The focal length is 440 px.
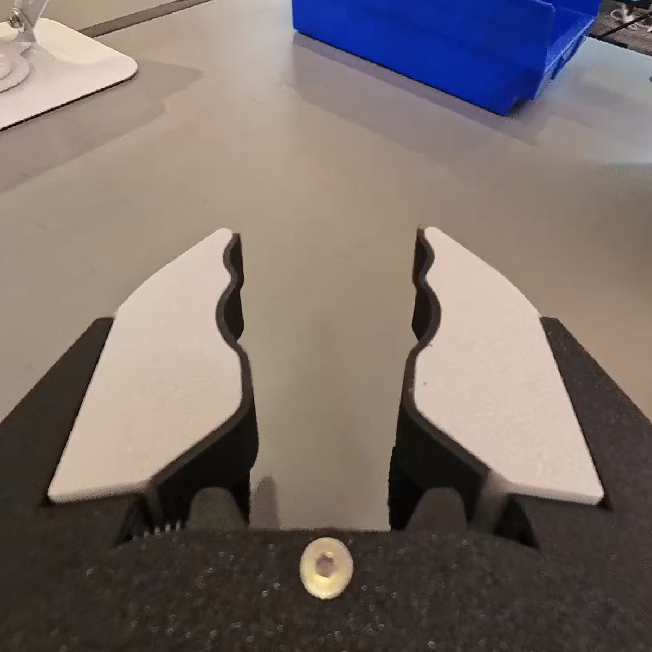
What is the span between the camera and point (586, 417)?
0.237 ft

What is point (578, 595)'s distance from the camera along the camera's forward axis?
0.167 feet

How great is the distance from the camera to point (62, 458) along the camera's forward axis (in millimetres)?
68

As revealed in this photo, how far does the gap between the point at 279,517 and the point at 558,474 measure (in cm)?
15.1

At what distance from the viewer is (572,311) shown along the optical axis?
27.0 cm

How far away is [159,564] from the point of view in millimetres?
54

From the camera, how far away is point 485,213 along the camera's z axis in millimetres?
315

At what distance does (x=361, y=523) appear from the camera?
0.645ft

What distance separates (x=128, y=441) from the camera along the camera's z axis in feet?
0.231

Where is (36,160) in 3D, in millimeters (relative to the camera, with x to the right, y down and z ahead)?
(-207, -121, 302)

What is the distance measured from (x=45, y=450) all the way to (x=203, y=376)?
0.081 ft

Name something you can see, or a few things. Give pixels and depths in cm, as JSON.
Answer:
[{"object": "bin", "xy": [432, 20], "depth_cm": 36.3}, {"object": "grey table", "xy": [320, 149], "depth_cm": 33.9}]

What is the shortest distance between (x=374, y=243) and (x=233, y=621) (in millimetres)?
256

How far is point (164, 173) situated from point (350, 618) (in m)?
0.316

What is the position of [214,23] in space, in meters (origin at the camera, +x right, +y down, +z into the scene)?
(-0.127, -0.347, 0.455)
